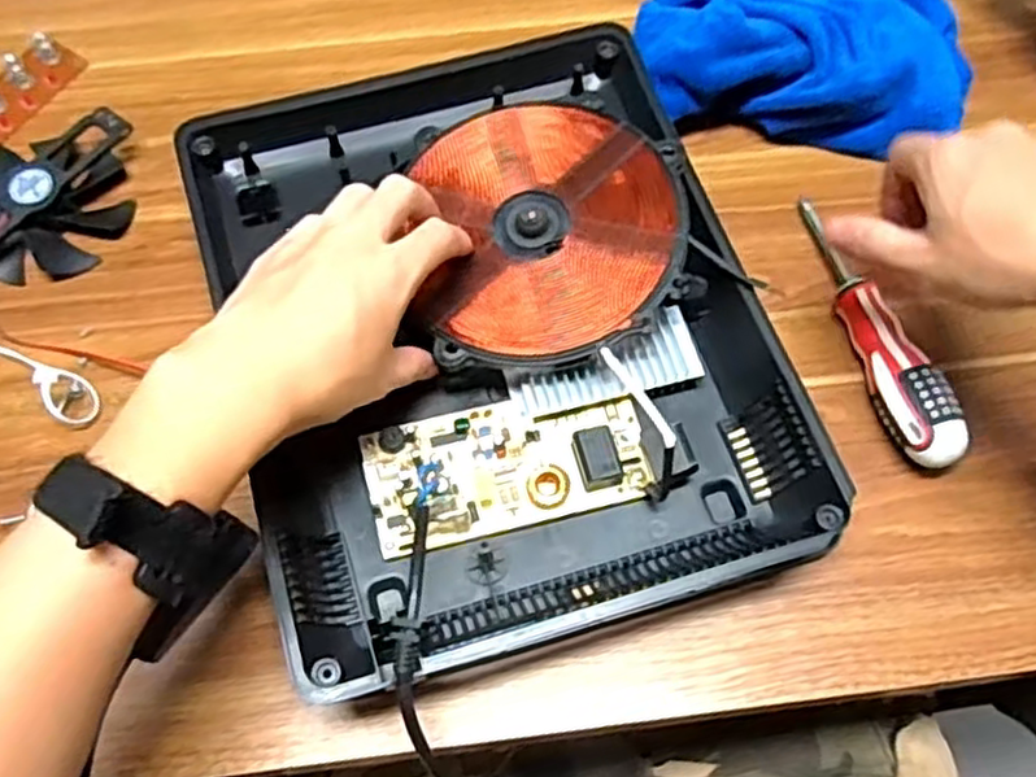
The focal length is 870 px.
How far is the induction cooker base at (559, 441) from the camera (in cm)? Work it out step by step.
Edges: (433, 64), (577, 637)
Real span across the view ~ 31.9 cm
Span in the image = sqrt((577 - 433)**2 + (637 - 64)**2) = 591 px
Distance from the camera = focal length * real span / span in the image = 870 * 31.9 / 591 = 47.0 cm
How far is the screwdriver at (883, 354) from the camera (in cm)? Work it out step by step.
Edges: (804, 200), (950, 469)
Real span across the view ~ 17.1 cm
Span in the image = sqrt((950 - 804)**2 + (469 - 200)**2) = 306 px
Distance from the camera = focal length * real span / span in the image = 870 * 17.1 / 306 = 48.6 cm
